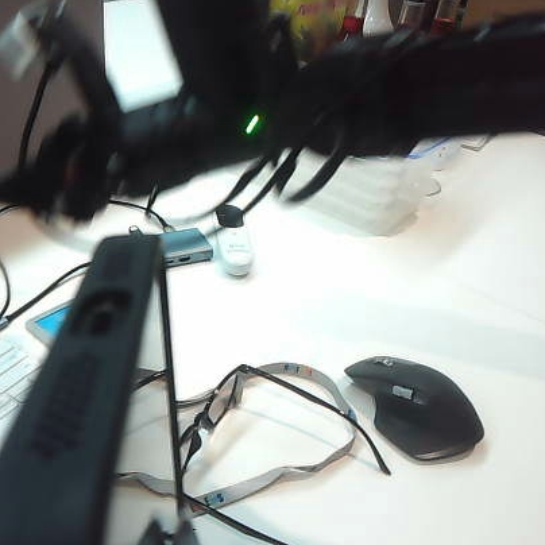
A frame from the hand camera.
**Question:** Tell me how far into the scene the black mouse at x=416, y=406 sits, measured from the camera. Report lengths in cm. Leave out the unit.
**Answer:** 50.4

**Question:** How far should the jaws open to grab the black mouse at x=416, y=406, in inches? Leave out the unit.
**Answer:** 3.0

